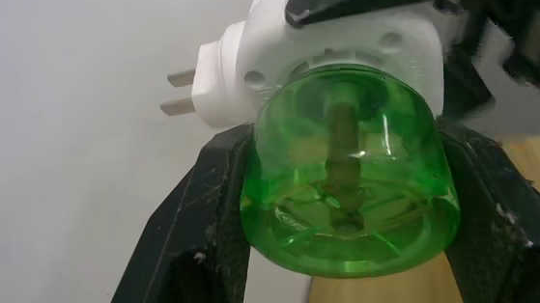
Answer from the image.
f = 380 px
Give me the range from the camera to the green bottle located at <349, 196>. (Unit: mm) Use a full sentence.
The green bottle located at <349, 196> lies at roughly 71 mm from the camera.
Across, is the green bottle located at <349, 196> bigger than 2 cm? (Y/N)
Y
